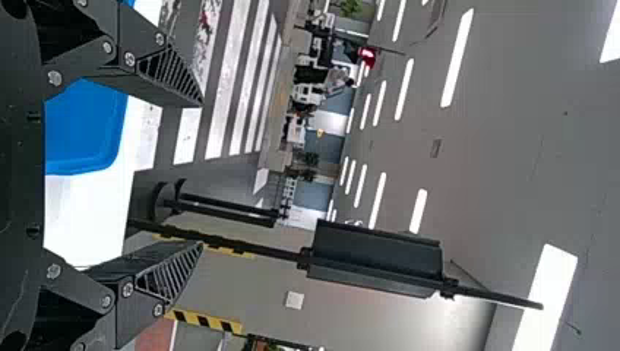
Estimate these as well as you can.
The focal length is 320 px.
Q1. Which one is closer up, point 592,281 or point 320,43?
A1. point 592,281

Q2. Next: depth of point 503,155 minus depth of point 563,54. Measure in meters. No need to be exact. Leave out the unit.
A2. 0.4

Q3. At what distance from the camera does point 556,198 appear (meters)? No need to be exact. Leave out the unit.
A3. 2.0

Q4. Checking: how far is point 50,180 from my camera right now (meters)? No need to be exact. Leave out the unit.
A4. 0.4

